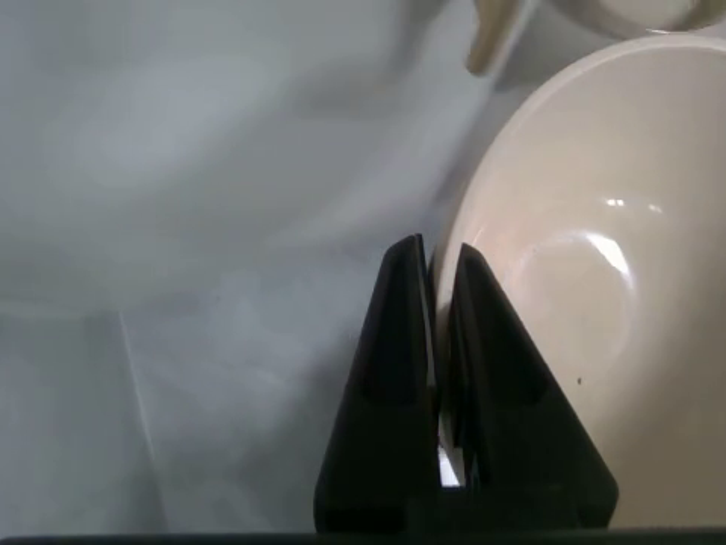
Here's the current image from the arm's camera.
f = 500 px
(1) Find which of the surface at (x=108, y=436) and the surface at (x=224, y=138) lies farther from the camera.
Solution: The surface at (x=108, y=436)
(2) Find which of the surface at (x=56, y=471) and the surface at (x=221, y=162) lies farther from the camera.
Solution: The surface at (x=56, y=471)
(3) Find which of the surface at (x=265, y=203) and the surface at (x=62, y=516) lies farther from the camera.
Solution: The surface at (x=62, y=516)
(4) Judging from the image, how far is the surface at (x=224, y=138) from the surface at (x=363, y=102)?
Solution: 8cm
